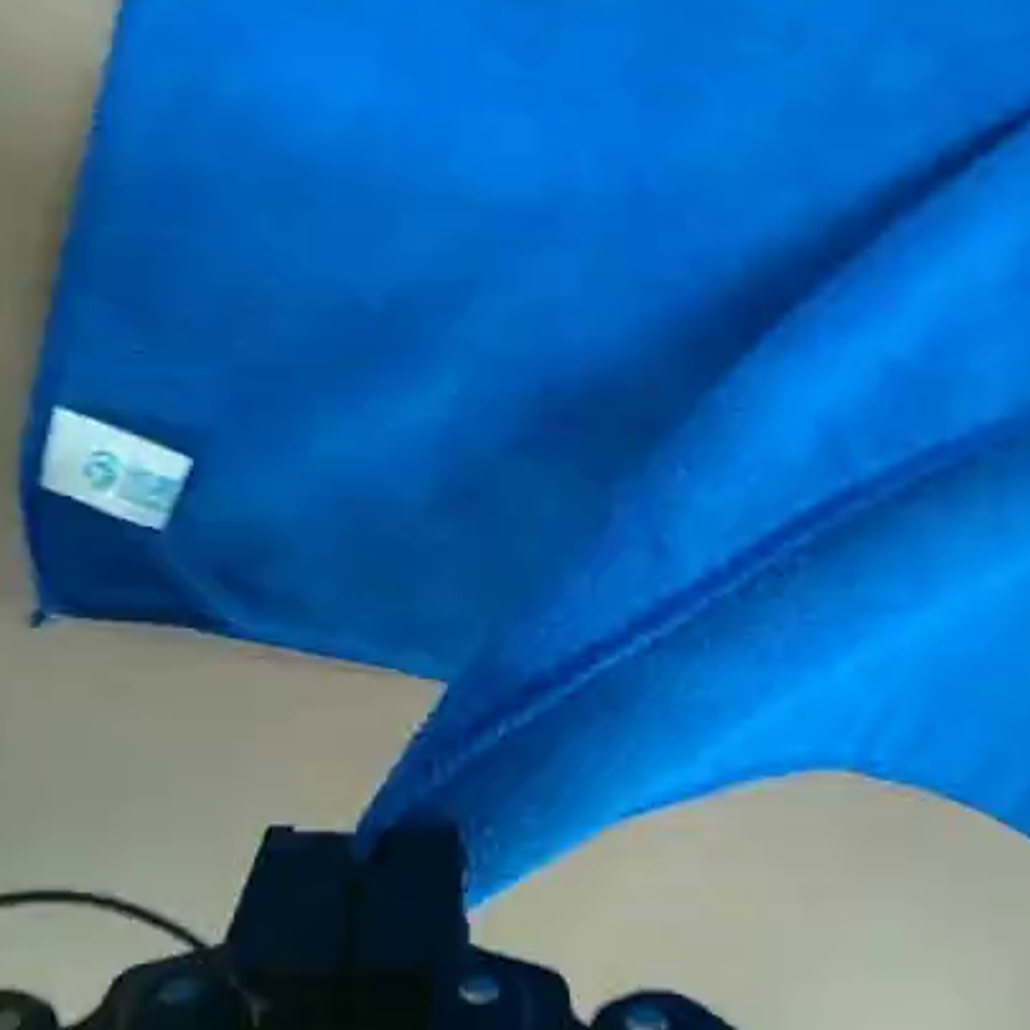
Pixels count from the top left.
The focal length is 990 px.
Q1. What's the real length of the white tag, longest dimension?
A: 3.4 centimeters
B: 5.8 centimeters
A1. A

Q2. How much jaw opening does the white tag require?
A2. 2.1 centimeters

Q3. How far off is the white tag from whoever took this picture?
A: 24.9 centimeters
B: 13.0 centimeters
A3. A

